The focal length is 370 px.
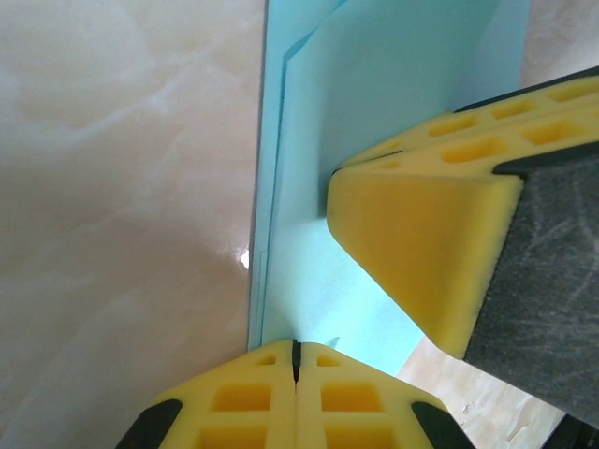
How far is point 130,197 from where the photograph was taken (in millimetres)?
62

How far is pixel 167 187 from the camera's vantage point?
65 mm

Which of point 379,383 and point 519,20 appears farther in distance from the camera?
point 519,20

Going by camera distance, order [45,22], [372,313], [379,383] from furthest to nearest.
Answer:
[372,313]
[379,383]
[45,22]

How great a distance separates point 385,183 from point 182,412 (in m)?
0.053

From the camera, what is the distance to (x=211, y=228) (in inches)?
2.86

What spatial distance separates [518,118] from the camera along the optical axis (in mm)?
72

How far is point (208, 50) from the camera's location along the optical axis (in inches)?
2.48

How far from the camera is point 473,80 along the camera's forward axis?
4.23 inches

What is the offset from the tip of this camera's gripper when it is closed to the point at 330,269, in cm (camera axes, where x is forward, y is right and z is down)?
(0.1, 0.9, -2.3)

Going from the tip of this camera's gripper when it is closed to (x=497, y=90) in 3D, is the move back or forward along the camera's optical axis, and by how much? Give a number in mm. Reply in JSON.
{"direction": "forward", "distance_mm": 23}

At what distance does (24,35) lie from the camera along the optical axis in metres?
0.049

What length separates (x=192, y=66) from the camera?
6.2cm

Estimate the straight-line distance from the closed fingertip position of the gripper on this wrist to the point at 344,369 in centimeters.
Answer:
2.1

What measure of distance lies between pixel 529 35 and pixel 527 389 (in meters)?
0.114

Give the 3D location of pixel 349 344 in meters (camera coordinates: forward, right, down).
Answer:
(0.109, 0.017, 0.035)

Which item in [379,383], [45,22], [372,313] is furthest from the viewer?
[372,313]

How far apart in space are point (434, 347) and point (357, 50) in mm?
111

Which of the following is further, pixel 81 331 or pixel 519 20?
pixel 519 20

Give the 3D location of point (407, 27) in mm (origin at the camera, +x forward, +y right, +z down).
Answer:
(87, 27, -48)

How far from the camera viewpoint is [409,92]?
0.305 ft

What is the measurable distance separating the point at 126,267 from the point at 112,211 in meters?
0.011

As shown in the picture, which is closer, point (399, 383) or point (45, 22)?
point (45, 22)

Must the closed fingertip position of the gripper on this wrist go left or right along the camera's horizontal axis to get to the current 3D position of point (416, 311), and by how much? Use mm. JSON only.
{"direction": "right", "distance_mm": 22}

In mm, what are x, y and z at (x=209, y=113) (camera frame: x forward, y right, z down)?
(66, -15, -21)

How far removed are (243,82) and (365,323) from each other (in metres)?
0.076

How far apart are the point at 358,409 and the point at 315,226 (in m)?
0.040
